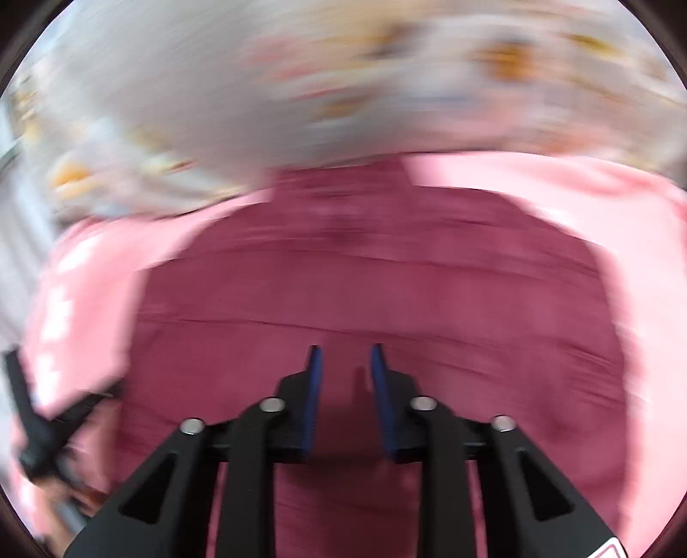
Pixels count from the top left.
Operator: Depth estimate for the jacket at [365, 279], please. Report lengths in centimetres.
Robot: roughly 21.9 centimetres
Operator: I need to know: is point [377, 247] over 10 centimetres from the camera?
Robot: yes
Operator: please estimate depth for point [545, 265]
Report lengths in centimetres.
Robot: roughly 18.3 centimetres
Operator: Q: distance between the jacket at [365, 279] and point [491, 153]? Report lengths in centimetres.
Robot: roughly 25.9 centimetres
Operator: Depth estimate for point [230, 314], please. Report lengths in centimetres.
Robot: roughly 22.9 centimetres
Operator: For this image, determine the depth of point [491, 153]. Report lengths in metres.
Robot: roughly 0.286 metres
